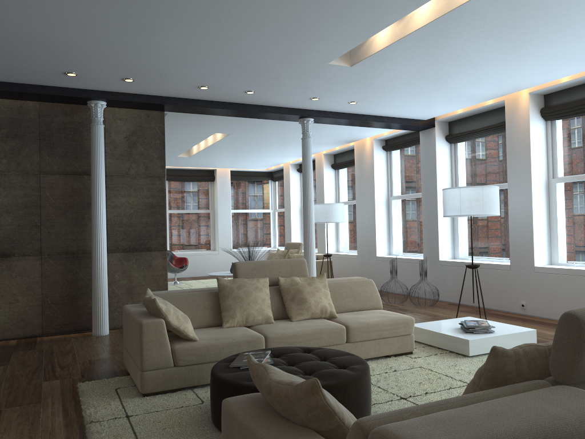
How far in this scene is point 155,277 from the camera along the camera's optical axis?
6825 mm

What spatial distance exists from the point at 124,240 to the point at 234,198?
8.27m

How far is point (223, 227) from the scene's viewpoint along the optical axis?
14.3m

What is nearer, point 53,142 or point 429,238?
point 53,142

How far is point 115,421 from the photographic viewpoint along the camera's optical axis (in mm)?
3301

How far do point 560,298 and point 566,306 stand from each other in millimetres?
124

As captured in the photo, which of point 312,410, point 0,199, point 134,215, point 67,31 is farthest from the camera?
point 134,215

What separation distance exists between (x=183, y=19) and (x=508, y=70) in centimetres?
373

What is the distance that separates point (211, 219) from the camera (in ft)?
47.6

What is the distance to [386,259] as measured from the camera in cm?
973

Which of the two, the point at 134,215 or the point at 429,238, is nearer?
the point at 134,215

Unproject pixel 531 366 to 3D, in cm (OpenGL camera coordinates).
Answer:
(87, -53, -184)

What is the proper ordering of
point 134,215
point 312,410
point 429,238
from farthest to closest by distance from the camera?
point 429,238 → point 134,215 → point 312,410

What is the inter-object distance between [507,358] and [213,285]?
10.1m

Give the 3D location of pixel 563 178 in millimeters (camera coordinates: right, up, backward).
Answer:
(3590, 550, -6723)

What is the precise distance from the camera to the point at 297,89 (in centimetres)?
635

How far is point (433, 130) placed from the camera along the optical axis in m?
8.48

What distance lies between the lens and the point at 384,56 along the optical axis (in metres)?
5.20

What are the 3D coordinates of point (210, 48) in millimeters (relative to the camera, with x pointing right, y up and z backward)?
(-787, 1637, -4863)

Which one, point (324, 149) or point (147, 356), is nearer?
point (147, 356)

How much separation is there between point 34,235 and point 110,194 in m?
1.03

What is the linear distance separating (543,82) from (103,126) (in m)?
5.50

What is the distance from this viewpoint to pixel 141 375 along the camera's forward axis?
12.4ft
